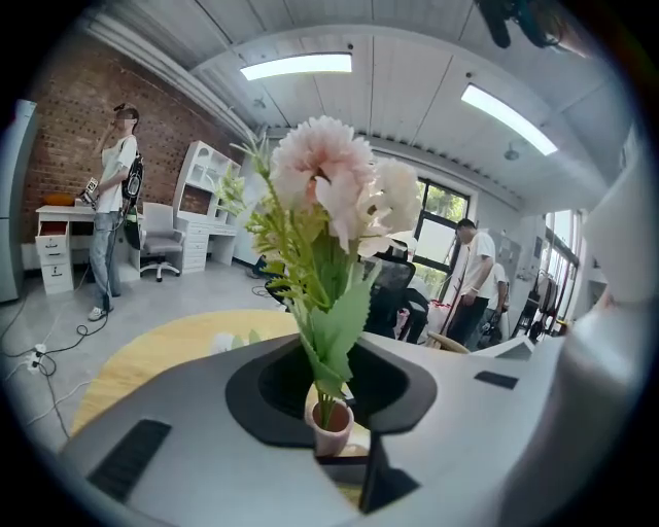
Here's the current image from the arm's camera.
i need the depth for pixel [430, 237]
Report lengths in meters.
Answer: 2.568 meters
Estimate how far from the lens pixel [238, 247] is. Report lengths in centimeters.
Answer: 280.2 centimeters
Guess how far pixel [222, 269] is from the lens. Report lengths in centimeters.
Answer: 237.9 centimeters
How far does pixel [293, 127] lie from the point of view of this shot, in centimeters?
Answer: 240.2 centimeters
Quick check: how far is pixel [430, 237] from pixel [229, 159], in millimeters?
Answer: 3896 millimeters
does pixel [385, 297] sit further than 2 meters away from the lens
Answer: no
